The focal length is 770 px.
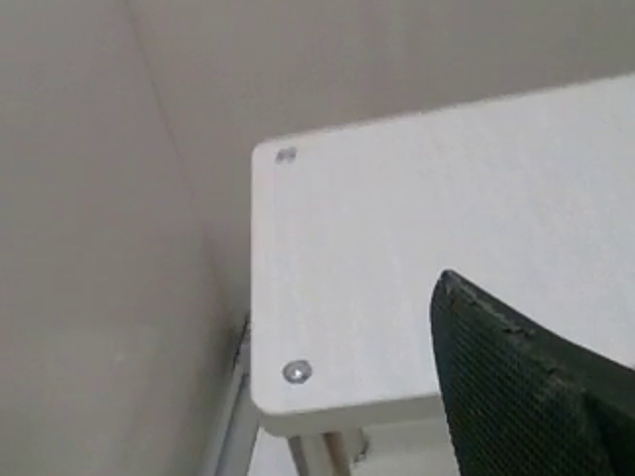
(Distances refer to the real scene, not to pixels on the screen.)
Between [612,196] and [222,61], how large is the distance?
37.2 centimetres

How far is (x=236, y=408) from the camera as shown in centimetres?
72.9

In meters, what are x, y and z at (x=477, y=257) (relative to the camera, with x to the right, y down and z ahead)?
(0.072, 0.008, 0.362)

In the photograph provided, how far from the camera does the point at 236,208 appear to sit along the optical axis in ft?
2.480

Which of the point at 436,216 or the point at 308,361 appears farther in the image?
the point at 436,216

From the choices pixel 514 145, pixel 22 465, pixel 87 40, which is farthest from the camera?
pixel 87 40

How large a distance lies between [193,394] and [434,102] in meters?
0.335

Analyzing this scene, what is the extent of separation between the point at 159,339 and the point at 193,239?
11.7 cm

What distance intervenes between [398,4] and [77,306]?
1.095 ft

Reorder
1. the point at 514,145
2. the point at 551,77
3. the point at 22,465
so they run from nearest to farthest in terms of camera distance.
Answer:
the point at 514,145
the point at 22,465
the point at 551,77

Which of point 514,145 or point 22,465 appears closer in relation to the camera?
point 514,145

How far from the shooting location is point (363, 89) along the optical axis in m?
0.655

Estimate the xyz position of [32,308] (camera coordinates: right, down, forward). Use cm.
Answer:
(-17.8, 4.4, 46.7)

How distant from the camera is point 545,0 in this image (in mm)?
587

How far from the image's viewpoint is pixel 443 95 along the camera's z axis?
64.9 cm

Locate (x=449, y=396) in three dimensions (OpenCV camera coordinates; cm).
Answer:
(2.3, 2.7, 13.8)

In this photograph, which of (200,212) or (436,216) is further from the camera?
(200,212)

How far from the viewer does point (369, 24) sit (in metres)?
0.614

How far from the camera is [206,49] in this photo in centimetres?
64.3

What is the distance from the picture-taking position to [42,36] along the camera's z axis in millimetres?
487

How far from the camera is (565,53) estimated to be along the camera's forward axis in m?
0.614

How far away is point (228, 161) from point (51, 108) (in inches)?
9.70

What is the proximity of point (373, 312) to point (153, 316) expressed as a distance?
0.328 metres
